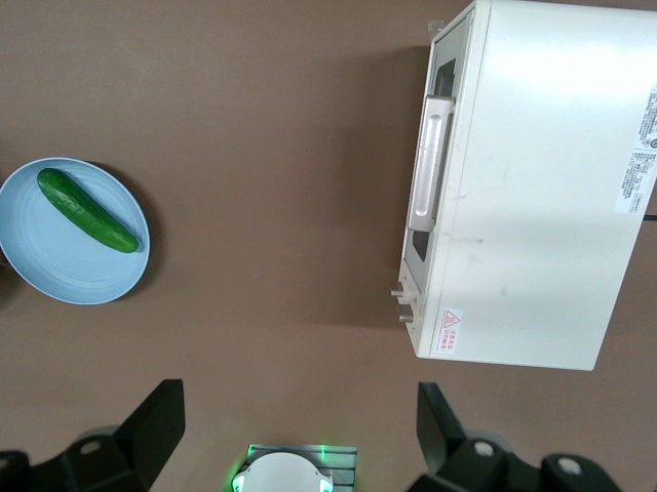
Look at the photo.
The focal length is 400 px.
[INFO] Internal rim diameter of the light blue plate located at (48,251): 201 mm
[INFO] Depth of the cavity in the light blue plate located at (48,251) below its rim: 21 mm
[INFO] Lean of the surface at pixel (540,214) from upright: 89°
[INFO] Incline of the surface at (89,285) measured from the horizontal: 21°
